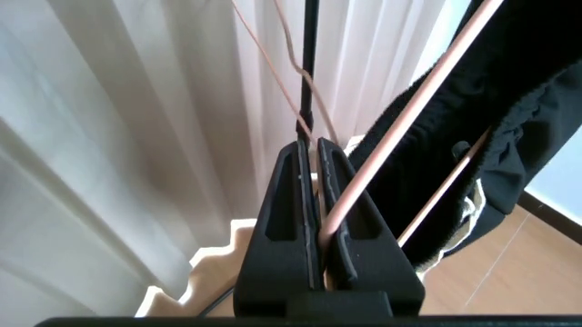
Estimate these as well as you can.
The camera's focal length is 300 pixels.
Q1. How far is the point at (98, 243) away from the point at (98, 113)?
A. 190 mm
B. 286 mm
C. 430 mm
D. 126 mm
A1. C

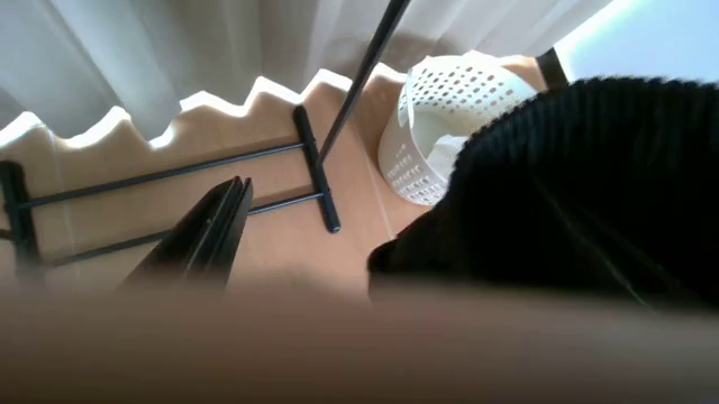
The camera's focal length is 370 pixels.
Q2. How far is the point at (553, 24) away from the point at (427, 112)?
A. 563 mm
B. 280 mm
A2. A

